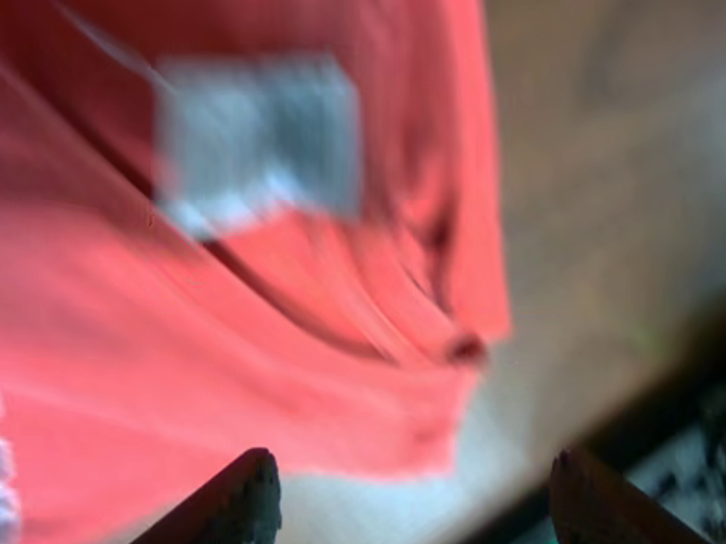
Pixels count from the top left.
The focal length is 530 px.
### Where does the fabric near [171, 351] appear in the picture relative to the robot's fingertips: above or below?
above

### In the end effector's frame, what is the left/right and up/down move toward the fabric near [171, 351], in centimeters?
8 left, then 3 down

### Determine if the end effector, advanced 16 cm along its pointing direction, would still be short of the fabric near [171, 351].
no

